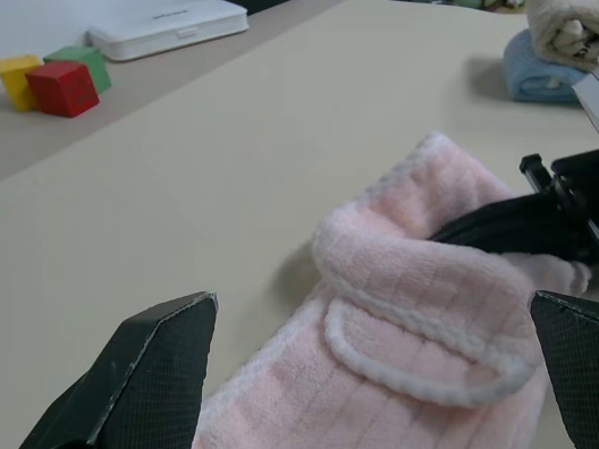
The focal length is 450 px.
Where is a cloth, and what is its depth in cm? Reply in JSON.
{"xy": [534, 79], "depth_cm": 42.4}
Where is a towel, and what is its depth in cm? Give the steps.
Location: (381, 418)
Opposite edges: (282, 329), (537, 417)
Size in pixels = sqrt((537 - 282)^2 + (417 - 329)^2) = 270 px
True size: about 11.7 cm
Distance from the camera = focal length * true size / size in pixels = 450 * 11.7 / 270 = 19.5 cm
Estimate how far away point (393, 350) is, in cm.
20.1
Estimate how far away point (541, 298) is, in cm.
9.5
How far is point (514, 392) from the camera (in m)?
0.18
